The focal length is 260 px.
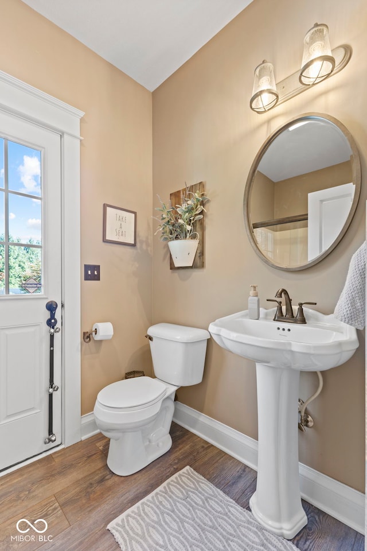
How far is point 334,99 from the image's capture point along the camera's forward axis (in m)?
1.22

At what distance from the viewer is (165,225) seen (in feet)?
6.23

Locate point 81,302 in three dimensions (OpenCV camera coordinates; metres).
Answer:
(-0.71, 0.19, 1.79)

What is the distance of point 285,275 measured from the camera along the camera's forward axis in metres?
1.40

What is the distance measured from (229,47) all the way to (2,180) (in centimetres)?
164

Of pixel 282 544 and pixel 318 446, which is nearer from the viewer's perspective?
pixel 282 544

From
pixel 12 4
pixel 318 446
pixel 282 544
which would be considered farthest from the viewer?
pixel 12 4

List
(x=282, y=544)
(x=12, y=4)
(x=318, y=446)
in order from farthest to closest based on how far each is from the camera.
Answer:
(x=12, y=4), (x=318, y=446), (x=282, y=544)

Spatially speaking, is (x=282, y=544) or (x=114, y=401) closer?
(x=282, y=544)

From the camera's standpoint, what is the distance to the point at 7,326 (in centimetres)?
148

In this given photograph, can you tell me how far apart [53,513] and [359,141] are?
221 cm

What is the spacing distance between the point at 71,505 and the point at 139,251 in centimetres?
160

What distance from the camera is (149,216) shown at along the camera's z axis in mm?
2225

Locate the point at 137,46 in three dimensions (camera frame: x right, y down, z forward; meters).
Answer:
(-0.32, -1.63, 1.83)

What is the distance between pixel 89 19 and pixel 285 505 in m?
2.88

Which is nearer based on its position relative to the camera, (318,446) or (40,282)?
(318,446)

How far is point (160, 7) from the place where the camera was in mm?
1588

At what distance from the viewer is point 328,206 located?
4.11 ft

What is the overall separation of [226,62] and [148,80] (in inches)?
29.4

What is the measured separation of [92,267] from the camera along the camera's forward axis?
1.84 m

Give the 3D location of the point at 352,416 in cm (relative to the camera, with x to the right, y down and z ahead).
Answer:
(76, 64, 116)

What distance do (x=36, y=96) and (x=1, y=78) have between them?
180 mm

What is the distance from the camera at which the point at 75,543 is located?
107 centimetres
